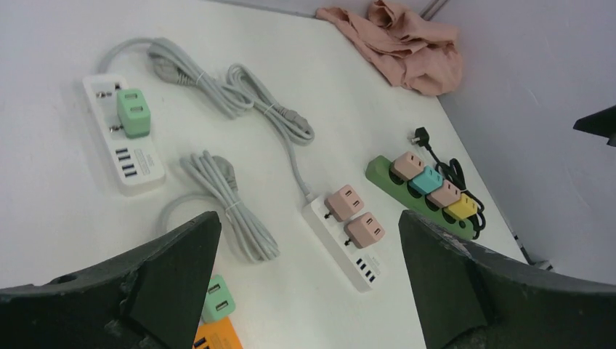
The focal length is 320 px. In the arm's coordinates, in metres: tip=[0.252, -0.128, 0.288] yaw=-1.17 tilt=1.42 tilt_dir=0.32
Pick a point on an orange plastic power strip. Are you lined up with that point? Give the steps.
Orange plastic power strip: pixel (216, 334)
Where the gripper would land if lowered vertically: (199, 297)
Offset right in the picture ≈ 0.020 m
Offset up in the picture ≈ -0.040 m
Picture right, in the arm's axes = (cos(yaw), sin(yaw)) = (cos(-1.17), sin(-1.17)) = (0.390, -0.921)
Picture up, in the arm's axes = (-sin(yaw), cos(yaw)) = (0.921, 0.390)
Move = offset right × picture right + offset up × picture up = 0.020 × (0.390, -0.921) + (-0.040) × (0.921, 0.390) = (-0.029, -0.034) m
Goal = tip + move = (0.252, -0.128) + (-0.029, -0.034) = (0.223, -0.162) m
Distance to move = √((-0.029)² + (-0.034)²) = 0.045 m
Lined up (within 0.02 m)? 0.045 ≥ 0.02, so no
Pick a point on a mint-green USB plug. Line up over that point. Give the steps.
Mint-green USB plug: pixel (219, 307)
Where the gripper would land if lowered vertically: (199, 297)
Offset right in the picture ≈ 0.008 m
Offset up in the picture ≈ -0.019 m
Picture right, in the arm's axes = (cos(yaw), sin(yaw)) = (cos(-1.17), sin(-1.17)) = (0.390, -0.921)
Picture up, in the arm's axes = (-sin(yaw), cos(yaw)) = (0.921, 0.390)
Move = offset right × picture right + offset up × picture up = 0.008 × (0.390, -0.921) + (-0.019) × (0.921, 0.390) = (-0.014, -0.015) m
Goal = tip + move = (0.252, -0.128) + (-0.014, -0.015) = (0.238, -0.143) m
Distance to move = √((-0.014)² + (-0.015)²) = 0.021 m
Lined up before moving (within 0.02 m)? 0.021 ≥ 0.02, so no
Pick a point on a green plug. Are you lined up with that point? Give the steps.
Green plug: pixel (134, 110)
Where the gripper would land if lowered vertically: (199, 297)
Offset right in the picture ≈ -0.115 m
Offset up in the picture ≈ 0.176 m
Picture right, in the arm's axes = (cos(yaw), sin(yaw)) = (cos(-1.17), sin(-1.17)) = (0.390, -0.921)
Picture up, in the arm's axes = (-sin(yaw), cos(yaw)) = (0.921, 0.390)
Move = offset right × picture right + offset up × picture up = -0.115 × (0.390, -0.921) + 0.176 × (0.921, 0.390) = (0.117, 0.175) m
Goal = tip + move = (0.252, -0.128) + (0.117, 0.175) = (0.369, 0.047) m
Distance to move = √(0.117² + 0.175²) = 0.211 m
Lined up (within 0.02 m)? 0.211 ≥ 0.02, so no
